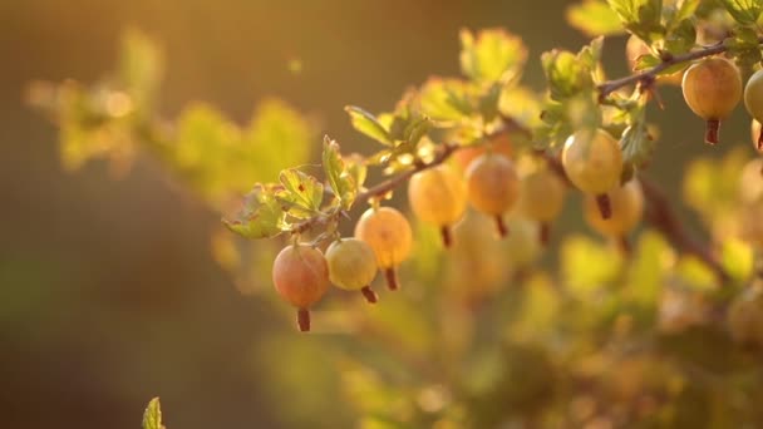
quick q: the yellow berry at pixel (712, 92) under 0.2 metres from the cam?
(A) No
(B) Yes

(A)

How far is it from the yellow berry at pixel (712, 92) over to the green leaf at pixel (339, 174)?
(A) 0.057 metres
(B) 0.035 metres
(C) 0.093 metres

(C)

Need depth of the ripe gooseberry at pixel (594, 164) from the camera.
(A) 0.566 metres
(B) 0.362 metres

(B)

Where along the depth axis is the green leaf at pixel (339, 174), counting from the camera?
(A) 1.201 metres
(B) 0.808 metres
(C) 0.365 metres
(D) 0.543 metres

(C)

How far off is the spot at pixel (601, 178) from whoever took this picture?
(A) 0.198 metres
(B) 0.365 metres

(B)

